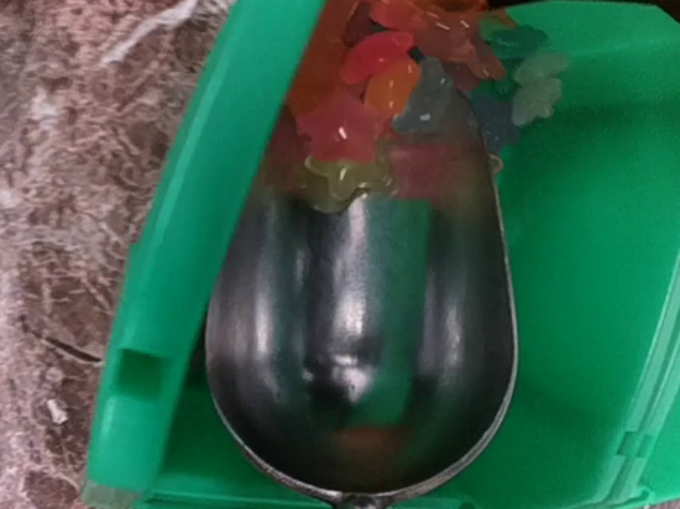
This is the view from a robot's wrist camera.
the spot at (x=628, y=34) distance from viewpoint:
13 centimetres
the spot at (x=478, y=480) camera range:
14 centimetres
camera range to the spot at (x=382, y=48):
11 centimetres
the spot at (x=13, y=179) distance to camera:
11 centimetres
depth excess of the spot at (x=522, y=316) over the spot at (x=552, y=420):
2 centimetres
